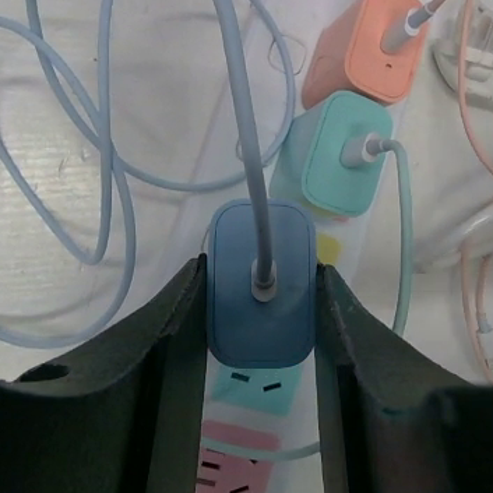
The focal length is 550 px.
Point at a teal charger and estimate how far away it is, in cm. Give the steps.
Position in the image: (310, 178)
Opposite edges: (315, 209), (354, 94)
Size in pixels = sqrt((354 - 315)**2 + (209 - 94)**2) = 121 px
True size ~ 4.3 cm
Distance = focal length * true size / size in pixels = 550 * 4.3 / 121 = 19.5 cm
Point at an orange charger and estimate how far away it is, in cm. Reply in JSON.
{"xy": [351, 60], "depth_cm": 19.4}
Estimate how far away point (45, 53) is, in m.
0.228
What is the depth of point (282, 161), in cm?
22.2
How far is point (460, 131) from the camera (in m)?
0.291
